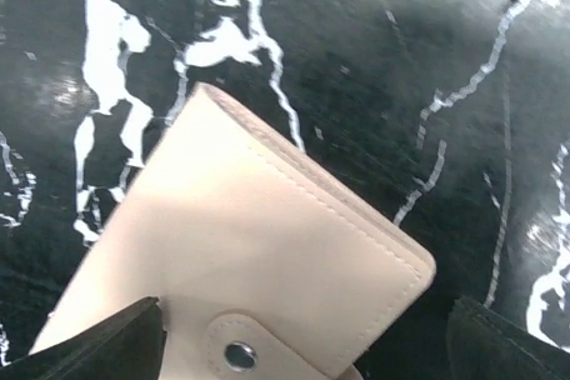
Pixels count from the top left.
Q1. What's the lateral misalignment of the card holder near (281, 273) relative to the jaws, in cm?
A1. Looks like 0.6 centimetres left.

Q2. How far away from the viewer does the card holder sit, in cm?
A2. Approximately 13.9 centimetres.

